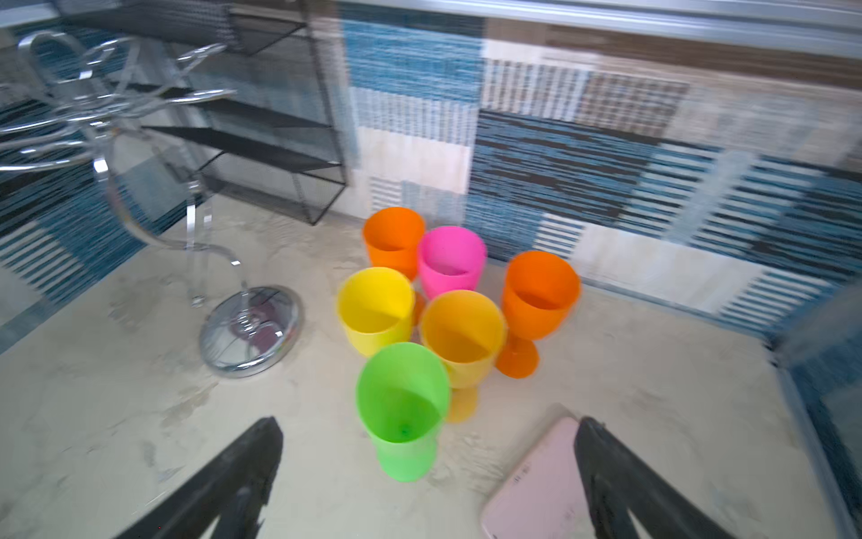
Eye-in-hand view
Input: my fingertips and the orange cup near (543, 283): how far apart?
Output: Roughly 0.326 m.
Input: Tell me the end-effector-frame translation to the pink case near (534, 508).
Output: Approximately 0.115 m to the right, 0.276 m down and 0.122 m forward.
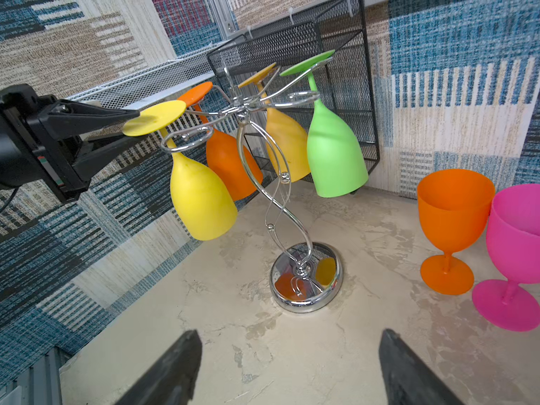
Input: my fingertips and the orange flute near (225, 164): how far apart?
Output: Roughly 0.335 m.
